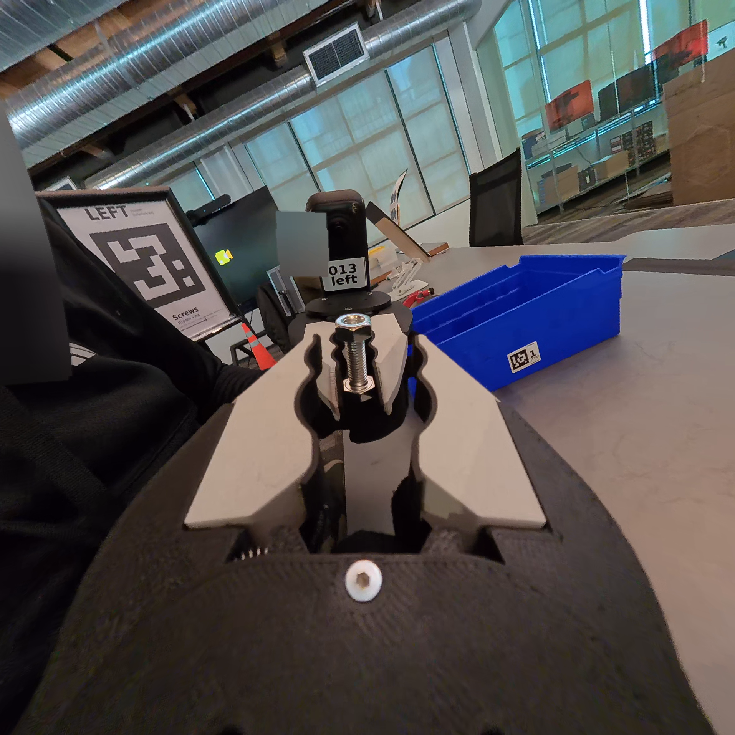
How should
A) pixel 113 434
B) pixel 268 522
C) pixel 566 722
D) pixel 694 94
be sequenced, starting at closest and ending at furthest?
pixel 566 722, pixel 268 522, pixel 113 434, pixel 694 94

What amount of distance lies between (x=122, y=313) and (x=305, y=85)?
15.428 ft

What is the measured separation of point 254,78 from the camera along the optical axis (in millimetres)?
3767

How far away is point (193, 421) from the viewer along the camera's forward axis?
30.9 centimetres

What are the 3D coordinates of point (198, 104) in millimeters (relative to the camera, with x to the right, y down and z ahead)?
(-2068, -3216, 3776)

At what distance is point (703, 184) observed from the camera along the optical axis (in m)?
2.483

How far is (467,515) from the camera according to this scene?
6.4 cm

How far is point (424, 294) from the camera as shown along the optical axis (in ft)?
3.511

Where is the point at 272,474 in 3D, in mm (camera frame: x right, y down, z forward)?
(-22, 25, 71)

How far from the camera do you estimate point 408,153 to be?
4645 mm

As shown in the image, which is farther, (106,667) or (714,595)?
(714,595)

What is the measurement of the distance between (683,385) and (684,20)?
6.262 m

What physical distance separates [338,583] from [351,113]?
5.656m

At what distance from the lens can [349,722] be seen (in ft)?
0.122

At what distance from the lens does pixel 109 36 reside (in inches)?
90.29

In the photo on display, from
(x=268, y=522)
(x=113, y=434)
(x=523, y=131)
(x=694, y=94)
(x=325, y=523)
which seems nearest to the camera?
(x=268, y=522)

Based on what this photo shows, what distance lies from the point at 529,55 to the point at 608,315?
224.72 inches

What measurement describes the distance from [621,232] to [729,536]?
3568mm

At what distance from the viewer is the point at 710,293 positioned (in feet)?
1.306

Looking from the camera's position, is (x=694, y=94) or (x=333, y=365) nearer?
(x=333, y=365)

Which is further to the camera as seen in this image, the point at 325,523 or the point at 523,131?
the point at 523,131

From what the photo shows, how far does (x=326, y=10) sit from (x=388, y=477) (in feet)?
15.600

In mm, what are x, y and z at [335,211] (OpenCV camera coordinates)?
(-24, -116, 230)
